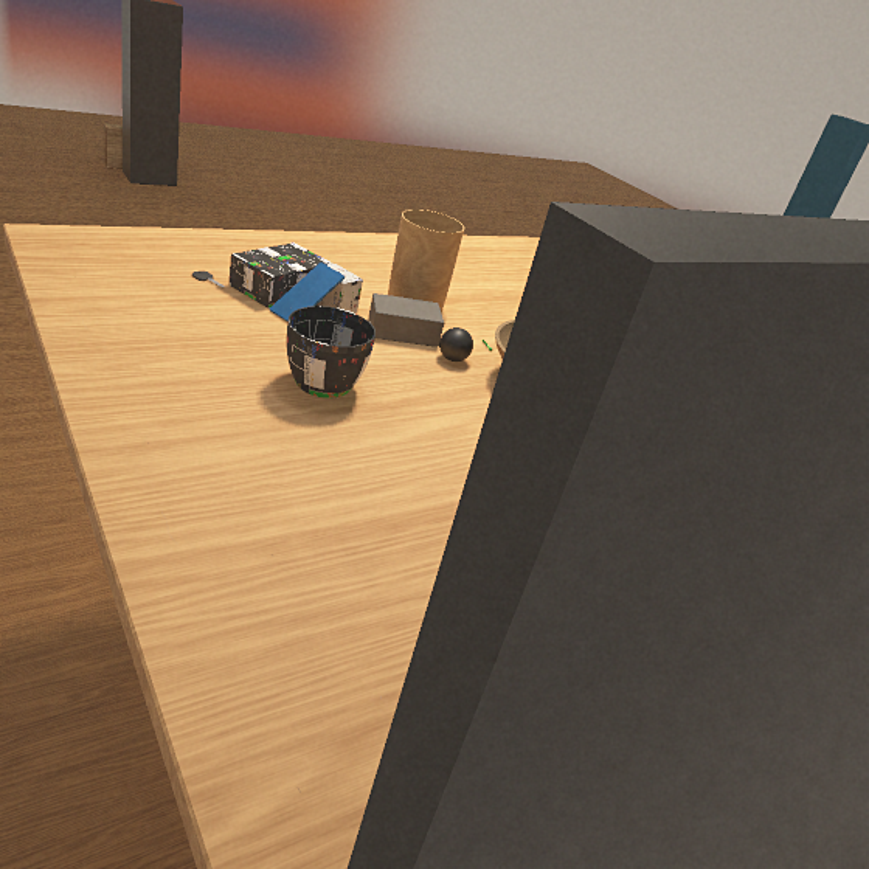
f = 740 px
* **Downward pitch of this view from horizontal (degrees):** 32°
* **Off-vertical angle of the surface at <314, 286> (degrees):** 56°
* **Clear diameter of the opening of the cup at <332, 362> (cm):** 8.9 centimetres
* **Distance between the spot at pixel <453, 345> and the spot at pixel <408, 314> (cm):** 7.6 centimetres
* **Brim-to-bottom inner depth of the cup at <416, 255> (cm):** 11.7 centimetres
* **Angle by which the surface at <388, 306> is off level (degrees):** 1°
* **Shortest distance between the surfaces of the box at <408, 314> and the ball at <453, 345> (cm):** 1.1 centimetres
